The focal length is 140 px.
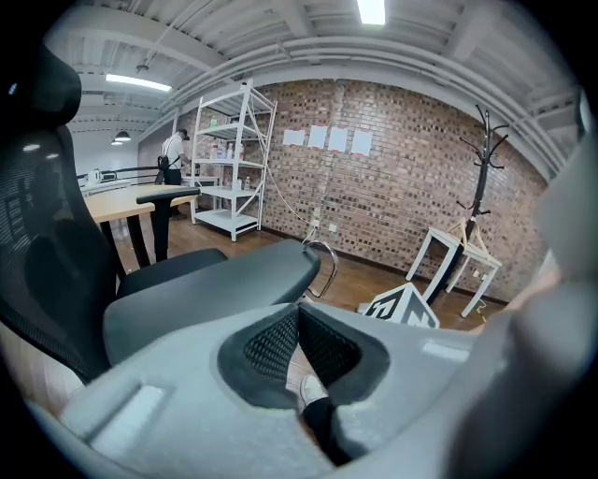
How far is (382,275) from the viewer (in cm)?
163.7

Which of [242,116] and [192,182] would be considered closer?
[242,116]

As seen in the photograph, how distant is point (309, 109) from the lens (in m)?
1.489

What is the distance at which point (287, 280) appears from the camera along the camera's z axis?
0.130 m

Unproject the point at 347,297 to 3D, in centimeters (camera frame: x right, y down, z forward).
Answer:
(44.8, 57.5, 122.2)

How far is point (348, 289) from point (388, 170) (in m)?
1.419

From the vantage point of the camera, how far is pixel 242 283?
4.56 inches

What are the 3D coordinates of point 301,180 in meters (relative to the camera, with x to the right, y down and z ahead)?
(0.029, -0.749, 1.831)

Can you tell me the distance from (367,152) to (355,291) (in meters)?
1.564

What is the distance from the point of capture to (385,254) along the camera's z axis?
1710 millimetres

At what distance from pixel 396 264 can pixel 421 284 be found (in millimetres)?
473

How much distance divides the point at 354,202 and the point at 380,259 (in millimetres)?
852

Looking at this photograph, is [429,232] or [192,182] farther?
[192,182]

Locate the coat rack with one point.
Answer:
(481, 178)

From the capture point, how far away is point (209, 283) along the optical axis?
108 millimetres

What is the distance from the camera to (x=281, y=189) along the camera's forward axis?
6.462 ft

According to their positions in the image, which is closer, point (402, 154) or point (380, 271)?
point (402, 154)

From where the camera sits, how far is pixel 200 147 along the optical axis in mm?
2252
